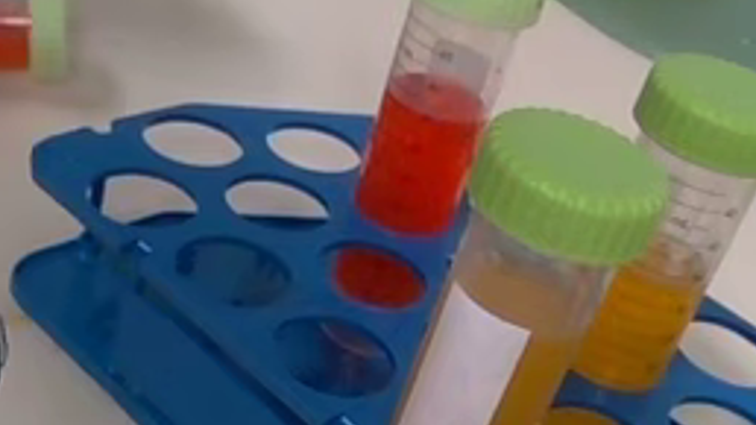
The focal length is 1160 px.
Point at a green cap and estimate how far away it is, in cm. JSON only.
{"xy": [558, 183], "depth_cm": 20.2}
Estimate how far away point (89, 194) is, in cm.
30.2
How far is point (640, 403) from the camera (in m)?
0.283
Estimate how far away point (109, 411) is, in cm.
29.9
